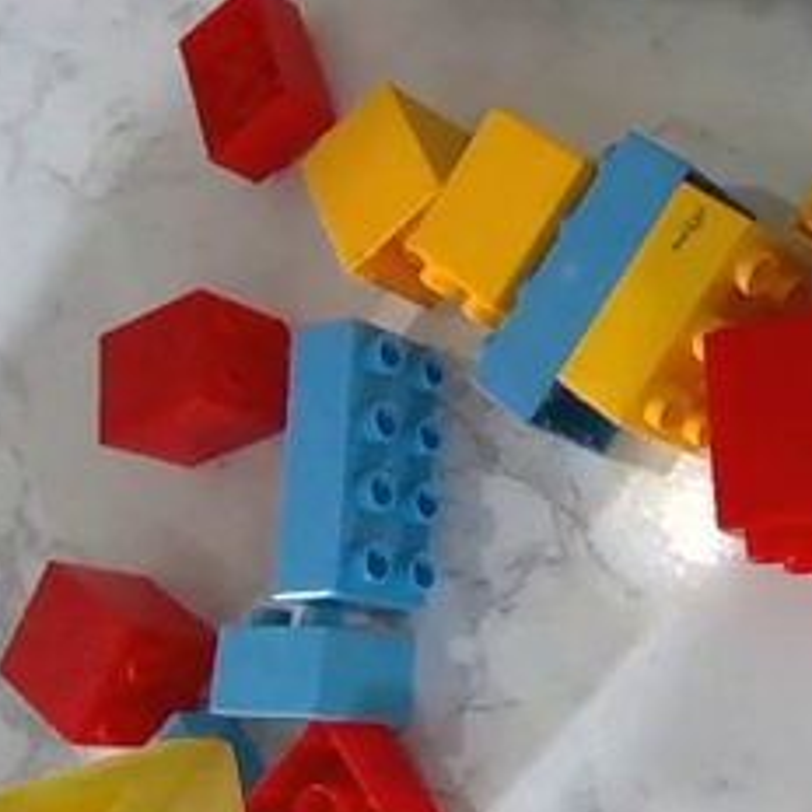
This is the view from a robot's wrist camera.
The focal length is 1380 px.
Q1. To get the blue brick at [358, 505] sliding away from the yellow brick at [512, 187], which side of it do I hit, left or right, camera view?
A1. Right.

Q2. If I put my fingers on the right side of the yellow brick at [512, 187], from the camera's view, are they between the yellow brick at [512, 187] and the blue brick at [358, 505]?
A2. No.

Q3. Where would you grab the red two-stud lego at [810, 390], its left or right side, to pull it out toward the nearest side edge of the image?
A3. Right.

